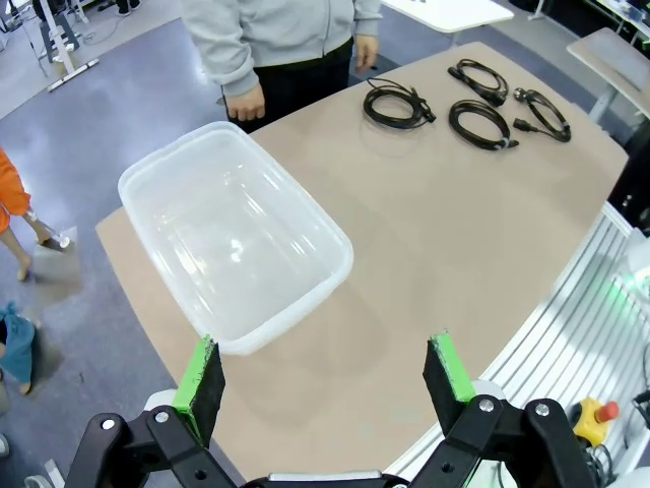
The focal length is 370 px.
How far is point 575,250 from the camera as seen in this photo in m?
0.600

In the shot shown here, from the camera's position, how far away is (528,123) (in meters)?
0.752

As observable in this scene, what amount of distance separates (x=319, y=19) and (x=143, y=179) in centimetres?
53.9

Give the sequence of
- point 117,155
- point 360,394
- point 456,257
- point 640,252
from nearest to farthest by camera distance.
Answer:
point 360,394, point 456,257, point 640,252, point 117,155

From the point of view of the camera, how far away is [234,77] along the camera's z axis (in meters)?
0.693

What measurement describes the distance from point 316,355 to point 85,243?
1.588 m

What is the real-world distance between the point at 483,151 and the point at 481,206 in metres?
0.155

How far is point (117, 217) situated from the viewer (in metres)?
0.590

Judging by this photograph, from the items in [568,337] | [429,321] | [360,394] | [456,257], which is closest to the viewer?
[360,394]

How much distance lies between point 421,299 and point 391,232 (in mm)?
124

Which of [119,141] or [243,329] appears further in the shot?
[119,141]

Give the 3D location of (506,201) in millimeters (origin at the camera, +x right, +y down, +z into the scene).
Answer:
(350, -95, 646)

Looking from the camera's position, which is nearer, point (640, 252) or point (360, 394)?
point (360, 394)

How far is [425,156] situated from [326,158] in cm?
19.5

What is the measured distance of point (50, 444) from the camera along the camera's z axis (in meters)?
1.072

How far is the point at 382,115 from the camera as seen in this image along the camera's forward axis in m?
0.716

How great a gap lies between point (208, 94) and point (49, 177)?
1.143m

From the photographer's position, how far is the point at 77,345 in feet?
4.285

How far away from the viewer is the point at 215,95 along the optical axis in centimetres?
212.9

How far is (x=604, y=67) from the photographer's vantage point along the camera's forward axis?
1.214 metres

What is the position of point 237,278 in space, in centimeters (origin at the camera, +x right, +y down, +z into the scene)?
(-12.8, 3.9, 53.7)

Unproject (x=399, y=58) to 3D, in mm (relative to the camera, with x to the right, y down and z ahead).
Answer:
(542, -1374, 2350)

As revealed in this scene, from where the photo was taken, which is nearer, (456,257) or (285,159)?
(456,257)
